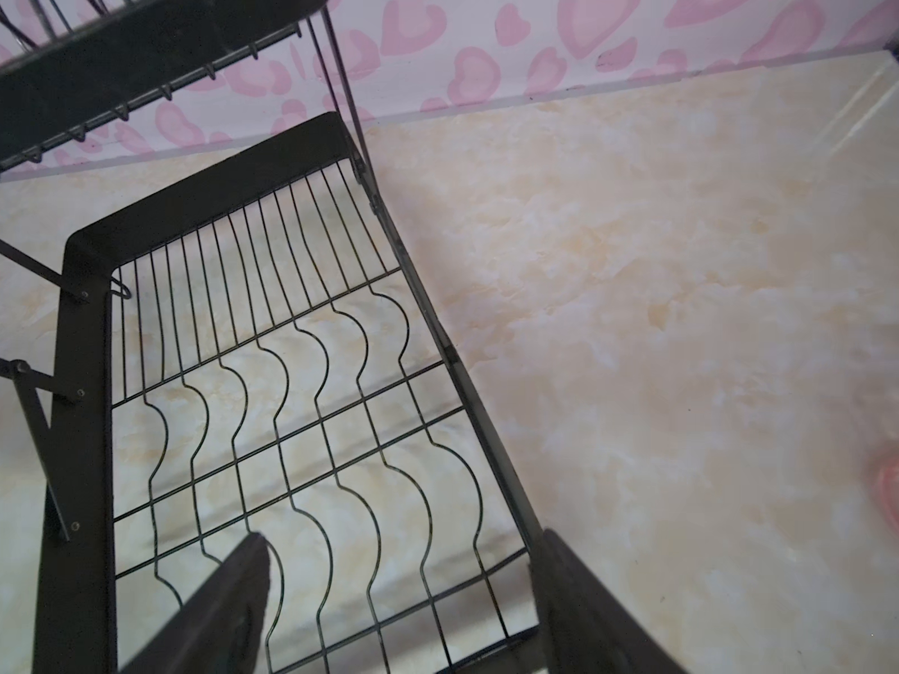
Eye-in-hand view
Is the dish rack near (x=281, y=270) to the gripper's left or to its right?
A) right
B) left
B)

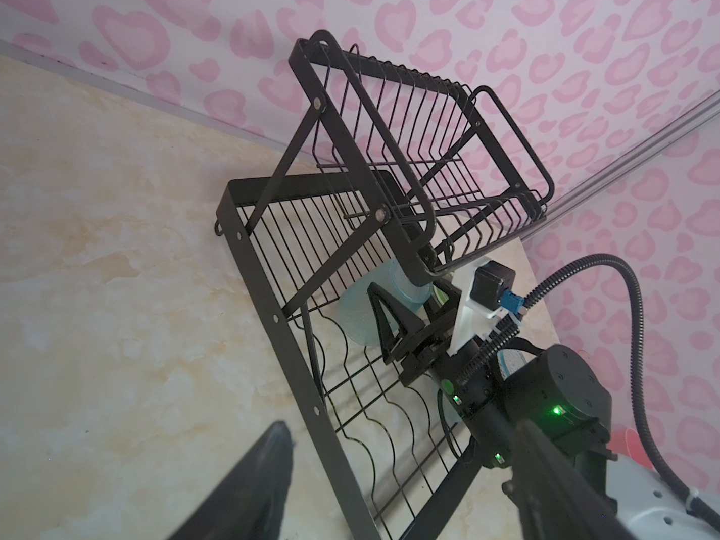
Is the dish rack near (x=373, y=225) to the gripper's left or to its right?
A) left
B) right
A)

